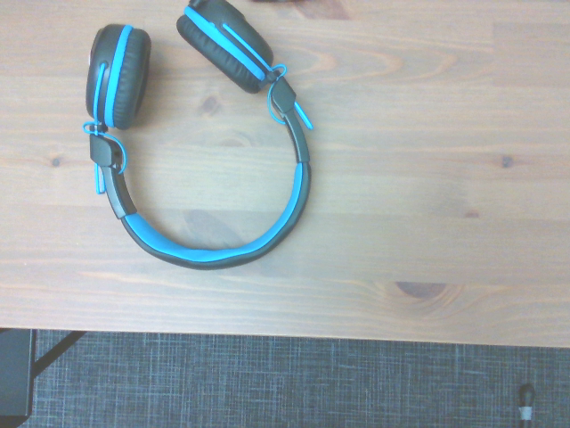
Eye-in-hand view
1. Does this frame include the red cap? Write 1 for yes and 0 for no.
0
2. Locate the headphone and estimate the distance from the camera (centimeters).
(x=223, y=254), 35cm
